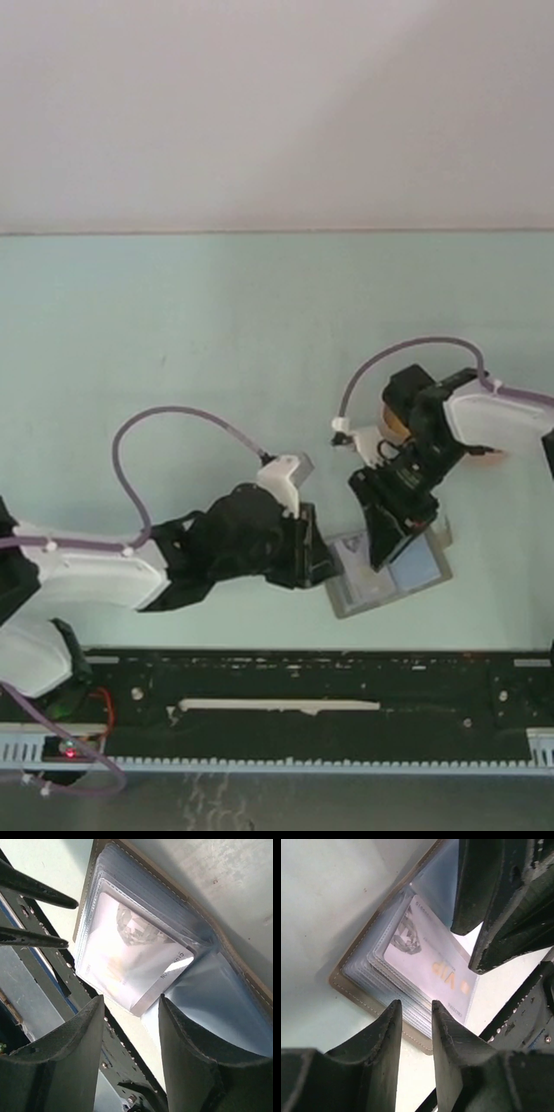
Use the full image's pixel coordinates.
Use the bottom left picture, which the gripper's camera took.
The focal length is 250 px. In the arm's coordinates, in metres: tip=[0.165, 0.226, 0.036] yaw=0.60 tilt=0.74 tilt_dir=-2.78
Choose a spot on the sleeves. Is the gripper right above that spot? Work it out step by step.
Sleeves: at (210, 1002)
Spot straight below the gripper: (140, 993)
Offset right in the picture ≈ 0.040 m
Offset up in the picture ≈ 0.016 m (measured parallel to the ground, though from here the point appears below the landing spot)
Picture right, in the arm's axes = (cos(yaw), sin(yaw)) = (cos(0.60), sin(0.60)) = (0.825, 0.565)
Picture up, in the arm's axes = (-sin(yaw), cos(yaw)) = (-0.565, 0.825)
Move = offset right · picture right + offset up · picture up = 0.040 · (0.825, 0.565) + 0.016 · (-0.565, 0.825) = (0.024, 0.036) m
New position = tip + move = (0.165, 0.226) + (0.024, 0.036) = (0.189, 0.262) m
Length of the move = √(0.024² + 0.036²) = 0.043 m
Lined up (within 0.02 m)? 0.043 ≥ 0.02, so no
